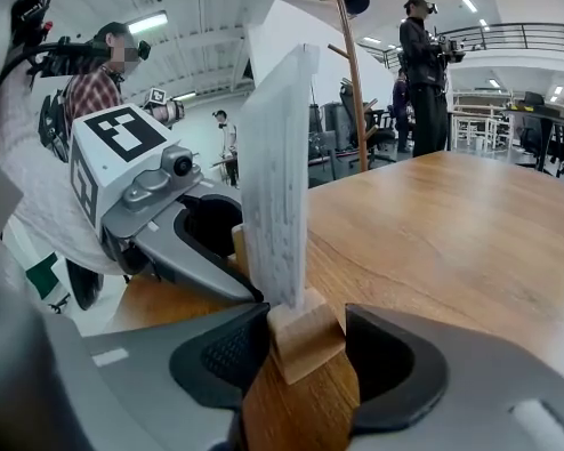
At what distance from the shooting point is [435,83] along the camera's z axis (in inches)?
31.84

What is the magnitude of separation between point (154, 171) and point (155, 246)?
0.215 ft

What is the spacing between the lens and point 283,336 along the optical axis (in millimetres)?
78

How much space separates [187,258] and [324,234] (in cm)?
15.3

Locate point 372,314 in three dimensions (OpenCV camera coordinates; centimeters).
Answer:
(4.2, 4.4, 7.1)

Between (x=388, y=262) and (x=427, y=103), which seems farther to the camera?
(x=427, y=103)

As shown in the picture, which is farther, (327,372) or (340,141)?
(340,141)

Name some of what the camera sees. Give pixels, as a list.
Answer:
- block (304, 337)

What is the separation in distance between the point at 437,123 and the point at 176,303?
192.2cm

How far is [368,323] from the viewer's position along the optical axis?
0.067 meters

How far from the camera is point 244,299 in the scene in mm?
103

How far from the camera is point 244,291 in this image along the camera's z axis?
105mm

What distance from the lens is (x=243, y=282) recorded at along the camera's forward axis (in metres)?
0.109

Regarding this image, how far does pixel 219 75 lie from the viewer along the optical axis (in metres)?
3.129

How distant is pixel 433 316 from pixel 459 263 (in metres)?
0.069

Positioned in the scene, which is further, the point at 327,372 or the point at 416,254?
the point at 416,254

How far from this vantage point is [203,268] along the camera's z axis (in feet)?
0.352

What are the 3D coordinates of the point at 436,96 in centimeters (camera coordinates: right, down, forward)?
(126.8, -109.6, 87.2)
